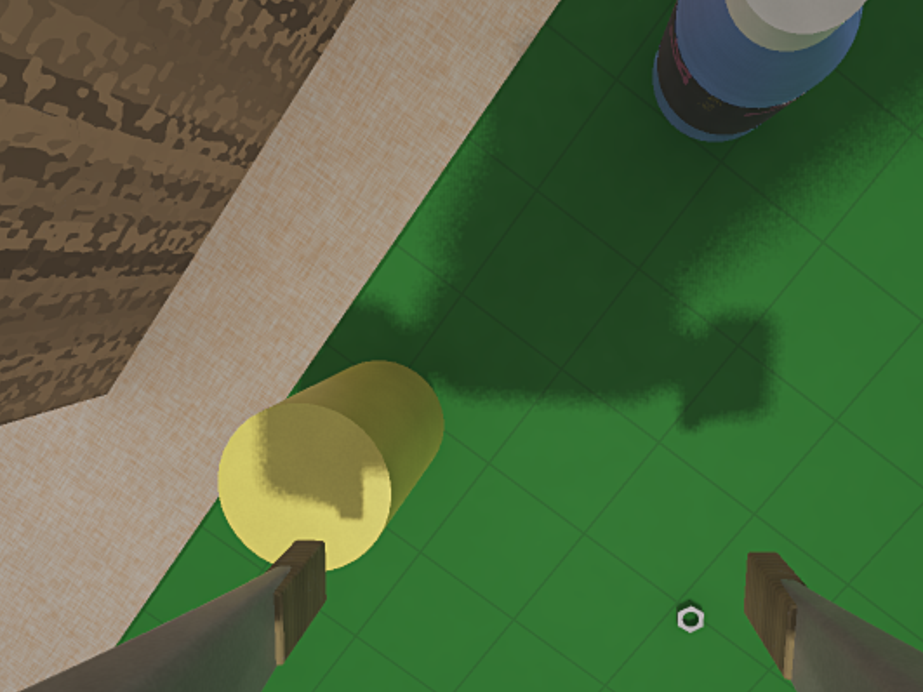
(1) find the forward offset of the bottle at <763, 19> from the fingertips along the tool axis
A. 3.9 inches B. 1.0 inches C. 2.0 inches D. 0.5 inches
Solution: D
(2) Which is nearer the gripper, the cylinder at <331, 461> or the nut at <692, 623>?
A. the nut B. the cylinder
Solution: B
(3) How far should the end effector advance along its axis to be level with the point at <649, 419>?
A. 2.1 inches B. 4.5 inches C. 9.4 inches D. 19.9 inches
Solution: B
